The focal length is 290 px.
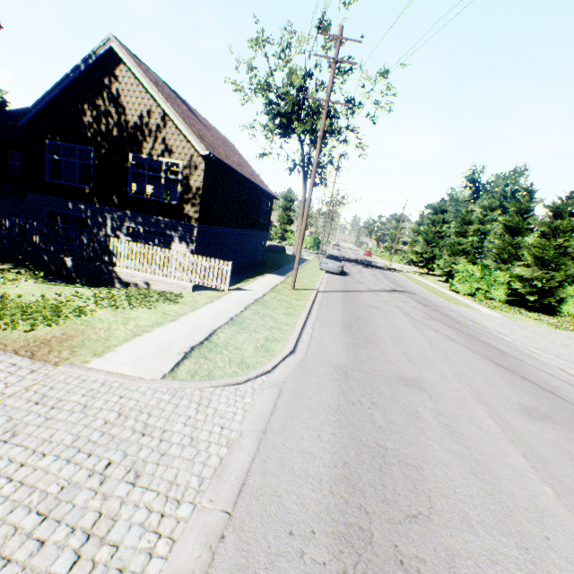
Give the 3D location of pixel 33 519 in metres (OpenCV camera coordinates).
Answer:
(-2.31, 2.12, 2.62)

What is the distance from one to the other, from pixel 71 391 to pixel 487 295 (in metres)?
31.8

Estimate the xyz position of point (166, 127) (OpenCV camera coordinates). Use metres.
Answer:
(-5.90, -7.79, 14.04)

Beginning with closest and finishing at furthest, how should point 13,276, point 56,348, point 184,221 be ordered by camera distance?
point 56,348 → point 13,276 → point 184,221

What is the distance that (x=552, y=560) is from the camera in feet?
10.4

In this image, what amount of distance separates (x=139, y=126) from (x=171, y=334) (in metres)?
12.6

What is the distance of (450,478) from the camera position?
13.4 feet

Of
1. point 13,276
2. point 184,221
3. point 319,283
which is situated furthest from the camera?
point 319,283

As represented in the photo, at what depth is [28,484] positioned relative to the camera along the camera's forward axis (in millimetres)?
2908

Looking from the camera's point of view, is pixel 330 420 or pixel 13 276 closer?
pixel 330 420

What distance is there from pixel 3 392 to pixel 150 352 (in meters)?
2.17

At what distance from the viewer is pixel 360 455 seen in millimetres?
4219

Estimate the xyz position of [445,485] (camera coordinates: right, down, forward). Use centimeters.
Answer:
(218, 273, 395)

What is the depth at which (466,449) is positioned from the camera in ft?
15.7

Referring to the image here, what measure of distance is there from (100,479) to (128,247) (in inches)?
453

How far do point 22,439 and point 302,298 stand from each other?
10.7 m

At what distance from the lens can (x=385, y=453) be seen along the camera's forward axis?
4355 millimetres

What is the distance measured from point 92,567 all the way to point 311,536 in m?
1.96

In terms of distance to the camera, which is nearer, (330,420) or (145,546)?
(145,546)

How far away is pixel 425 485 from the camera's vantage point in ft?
12.8

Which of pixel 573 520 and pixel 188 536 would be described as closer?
pixel 188 536

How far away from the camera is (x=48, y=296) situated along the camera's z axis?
8195 millimetres

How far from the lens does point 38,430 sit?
3.61m
